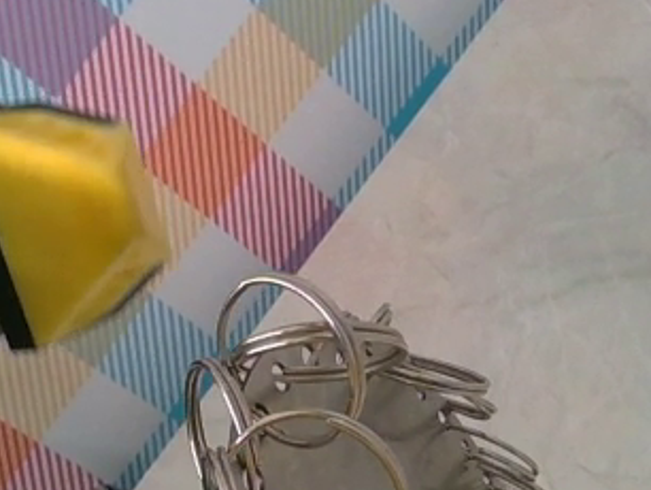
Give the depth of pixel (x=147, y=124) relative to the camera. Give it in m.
roughly 0.732 m
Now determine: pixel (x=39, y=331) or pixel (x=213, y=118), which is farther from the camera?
pixel (x=213, y=118)
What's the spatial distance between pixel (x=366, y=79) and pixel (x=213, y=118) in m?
roughly 0.156 m
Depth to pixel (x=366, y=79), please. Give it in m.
roughly 0.810 m
